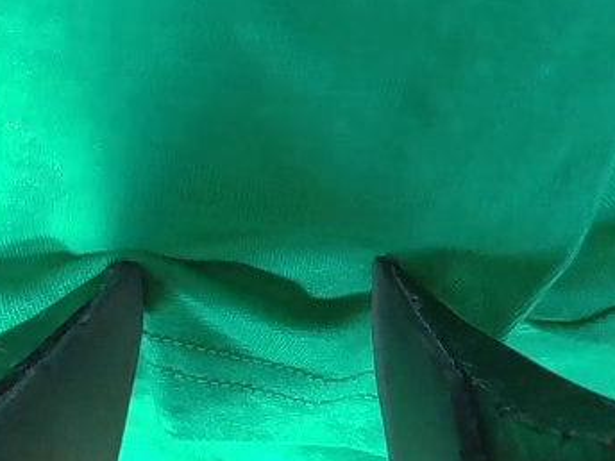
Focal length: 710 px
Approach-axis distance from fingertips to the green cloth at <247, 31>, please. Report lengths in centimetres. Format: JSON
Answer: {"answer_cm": 1.3}
